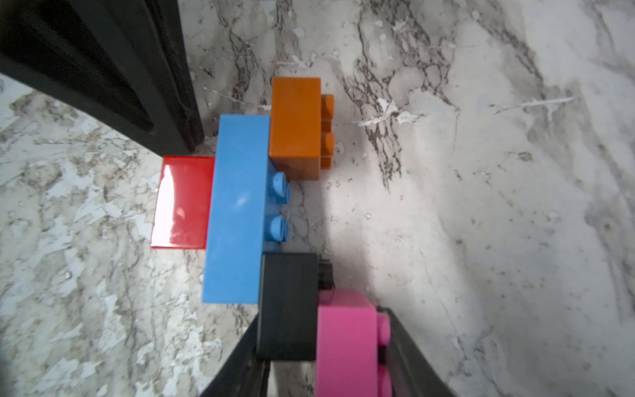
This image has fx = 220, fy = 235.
Question: Required end-effector translation to the orange brick near (301, 135)? In centimeters, please.
Answer: left by 0.7, up by 7.0, forward by 1.9

